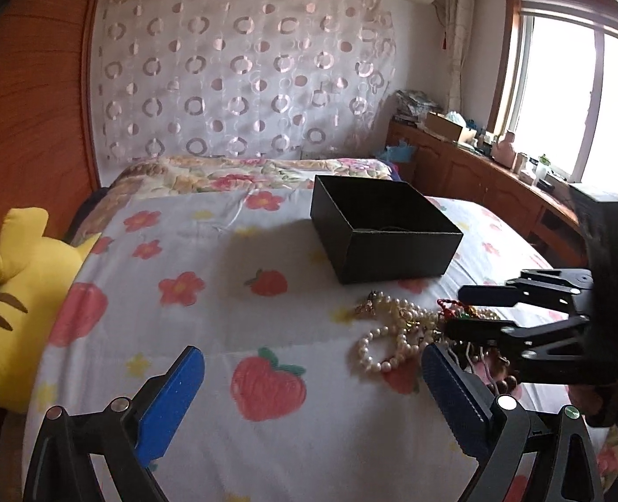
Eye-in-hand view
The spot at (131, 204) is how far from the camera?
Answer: ~334 millimetres
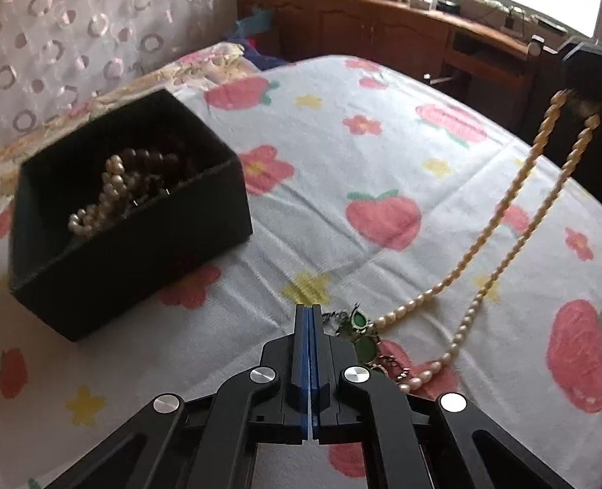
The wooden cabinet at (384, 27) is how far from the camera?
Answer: ~1083 millimetres
